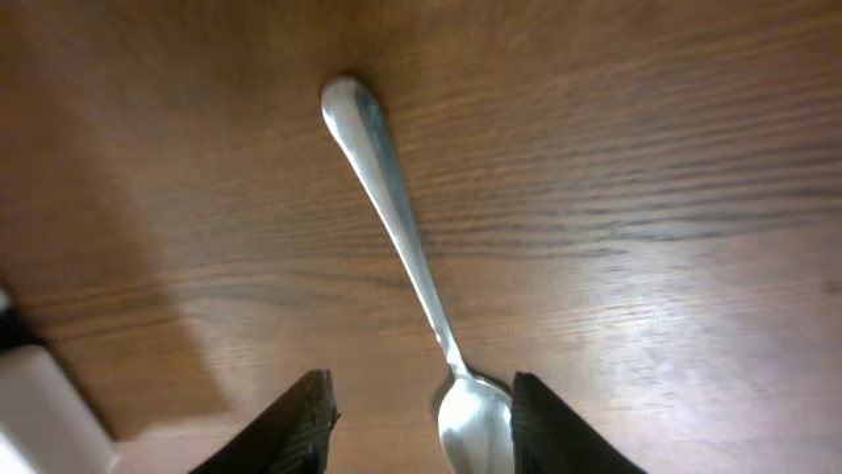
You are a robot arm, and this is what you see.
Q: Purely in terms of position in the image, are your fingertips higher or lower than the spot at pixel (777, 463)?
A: Higher.
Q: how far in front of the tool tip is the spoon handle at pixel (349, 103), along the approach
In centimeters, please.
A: Approx. 7.2 cm.
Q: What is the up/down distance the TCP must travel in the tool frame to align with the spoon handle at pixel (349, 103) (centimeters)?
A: Up 5.3 cm.
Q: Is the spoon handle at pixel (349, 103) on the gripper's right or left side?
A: Left.
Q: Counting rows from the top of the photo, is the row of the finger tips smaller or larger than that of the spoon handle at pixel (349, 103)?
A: Larger.
